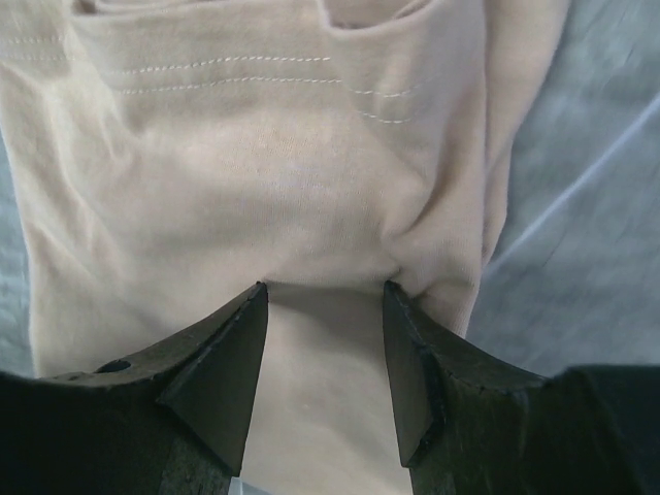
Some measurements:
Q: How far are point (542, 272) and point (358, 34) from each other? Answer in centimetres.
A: The distance is about 9 cm.
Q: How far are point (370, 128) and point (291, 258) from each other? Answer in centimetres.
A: The distance is about 5 cm.
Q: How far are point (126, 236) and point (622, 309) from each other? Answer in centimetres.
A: The distance is about 18 cm.
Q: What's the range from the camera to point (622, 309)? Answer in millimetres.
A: Somewhere near 127 mm.
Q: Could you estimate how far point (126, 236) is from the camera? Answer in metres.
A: It's roughly 0.17 m from the lens.
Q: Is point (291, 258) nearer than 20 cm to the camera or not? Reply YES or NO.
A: YES.
